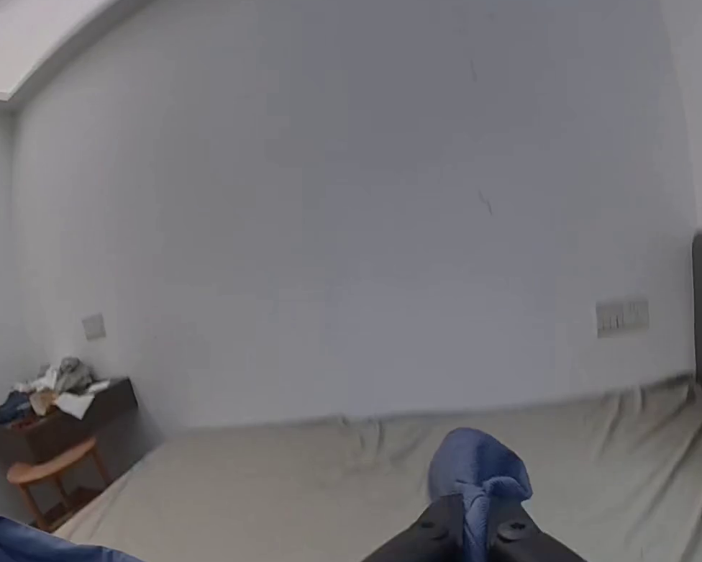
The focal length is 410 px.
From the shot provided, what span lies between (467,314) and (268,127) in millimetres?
931

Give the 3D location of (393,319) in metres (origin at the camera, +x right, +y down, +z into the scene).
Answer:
(0.133, 0.124, 1.306)

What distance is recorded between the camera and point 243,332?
4.920 feet

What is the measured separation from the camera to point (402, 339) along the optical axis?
4.274 feet

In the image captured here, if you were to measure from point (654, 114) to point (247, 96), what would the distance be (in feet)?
4.499

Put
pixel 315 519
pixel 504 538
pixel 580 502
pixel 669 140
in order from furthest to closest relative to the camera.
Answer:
pixel 669 140 → pixel 315 519 → pixel 580 502 → pixel 504 538

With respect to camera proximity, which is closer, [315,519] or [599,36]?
[315,519]

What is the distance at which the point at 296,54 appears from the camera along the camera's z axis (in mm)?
1323

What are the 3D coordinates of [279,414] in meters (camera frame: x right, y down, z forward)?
(-0.288, 0.487, 1.496)

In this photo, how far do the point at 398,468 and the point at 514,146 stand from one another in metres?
0.985

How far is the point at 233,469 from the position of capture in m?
1.197

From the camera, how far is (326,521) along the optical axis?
2.737 feet

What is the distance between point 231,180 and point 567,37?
3.994 feet

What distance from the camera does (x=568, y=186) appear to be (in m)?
1.081

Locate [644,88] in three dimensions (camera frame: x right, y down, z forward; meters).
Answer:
(0.851, -0.645, 0.959)

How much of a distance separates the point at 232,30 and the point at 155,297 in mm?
1066

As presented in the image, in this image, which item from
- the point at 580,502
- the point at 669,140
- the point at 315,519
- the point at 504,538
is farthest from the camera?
the point at 669,140

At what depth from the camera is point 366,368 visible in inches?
53.40

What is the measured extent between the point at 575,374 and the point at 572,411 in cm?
14.4

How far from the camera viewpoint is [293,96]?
1341mm

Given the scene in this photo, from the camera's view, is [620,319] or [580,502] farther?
[620,319]

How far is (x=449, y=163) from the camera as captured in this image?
1194mm

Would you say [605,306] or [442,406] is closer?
[605,306]
